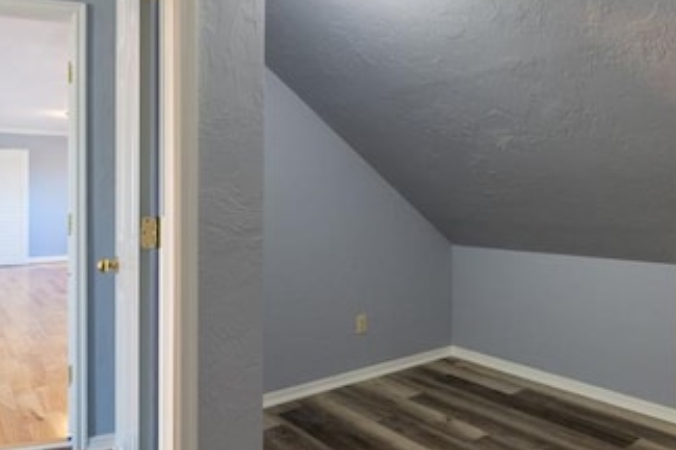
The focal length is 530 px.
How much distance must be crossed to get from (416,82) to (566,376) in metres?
1.95

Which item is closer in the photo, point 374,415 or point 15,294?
point 374,415

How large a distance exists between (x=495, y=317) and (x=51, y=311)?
436 centimetres

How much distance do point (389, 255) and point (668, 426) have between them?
5.65 feet

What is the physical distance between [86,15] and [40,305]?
4319mm

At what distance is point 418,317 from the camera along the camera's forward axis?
359 centimetres

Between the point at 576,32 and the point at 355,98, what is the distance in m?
1.26

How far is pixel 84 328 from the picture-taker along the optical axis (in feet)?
8.00

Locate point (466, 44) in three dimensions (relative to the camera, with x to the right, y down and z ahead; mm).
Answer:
(493, -695, 1985)

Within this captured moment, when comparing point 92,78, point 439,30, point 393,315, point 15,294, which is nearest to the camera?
point 439,30

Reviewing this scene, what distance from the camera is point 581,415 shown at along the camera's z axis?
2.77 metres

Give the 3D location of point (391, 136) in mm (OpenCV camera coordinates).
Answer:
(296, -495, 2889)

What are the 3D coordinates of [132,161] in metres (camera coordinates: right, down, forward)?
(-0.59, -0.19, 1.53)

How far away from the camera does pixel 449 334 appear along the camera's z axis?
12.4 ft

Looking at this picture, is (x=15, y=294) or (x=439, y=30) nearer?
(x=439, y=30)

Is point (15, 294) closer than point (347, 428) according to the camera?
No

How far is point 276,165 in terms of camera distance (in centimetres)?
298

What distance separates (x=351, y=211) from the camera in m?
3.29

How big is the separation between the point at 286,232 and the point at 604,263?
176cm

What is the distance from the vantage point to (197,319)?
4.67ft

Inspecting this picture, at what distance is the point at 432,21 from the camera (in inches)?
77.8

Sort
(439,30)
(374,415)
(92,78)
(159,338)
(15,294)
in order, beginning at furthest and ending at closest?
(15,294) > (374,415) > (92,78) > (439,30) > (159,338)

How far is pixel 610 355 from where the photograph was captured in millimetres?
2892
